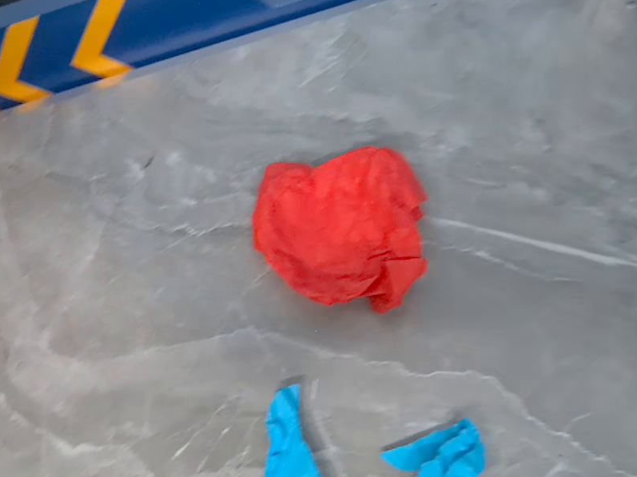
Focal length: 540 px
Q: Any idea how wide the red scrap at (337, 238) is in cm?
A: 10.0
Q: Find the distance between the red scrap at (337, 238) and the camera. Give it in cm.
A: 34.7
